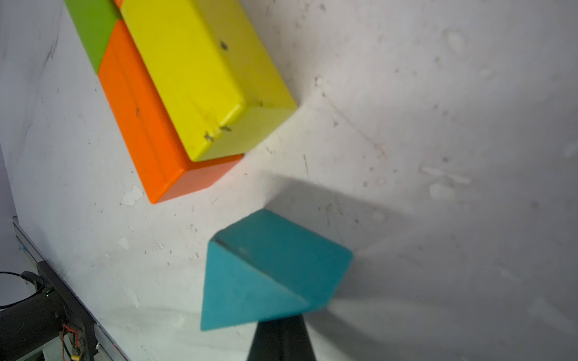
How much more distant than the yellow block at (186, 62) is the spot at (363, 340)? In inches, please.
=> 0.9 inches
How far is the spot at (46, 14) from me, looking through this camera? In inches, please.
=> 7.2 inches
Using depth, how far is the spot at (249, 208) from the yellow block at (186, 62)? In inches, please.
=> 2.4 inches
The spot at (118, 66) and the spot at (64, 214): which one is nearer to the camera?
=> the spot at (118, 66)
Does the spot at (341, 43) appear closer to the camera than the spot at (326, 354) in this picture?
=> yep
